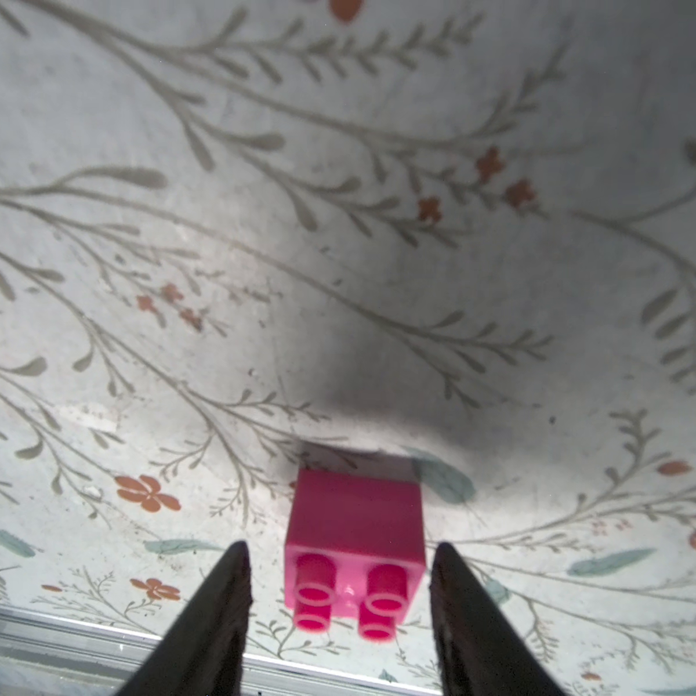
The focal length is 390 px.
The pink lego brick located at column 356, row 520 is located 13 mm from the end effector's fingertips.
